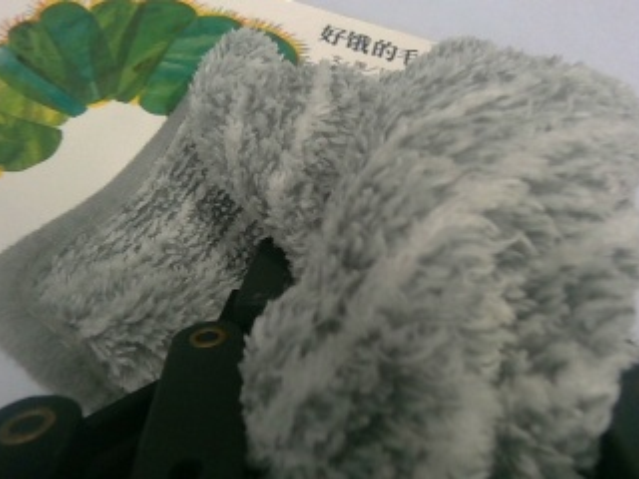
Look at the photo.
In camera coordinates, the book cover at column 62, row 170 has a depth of 4.8 inches.
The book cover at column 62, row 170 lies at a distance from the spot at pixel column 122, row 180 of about 0.8 inches.
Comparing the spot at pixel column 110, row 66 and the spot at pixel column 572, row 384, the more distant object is the spot at pixel column 110, row 66.
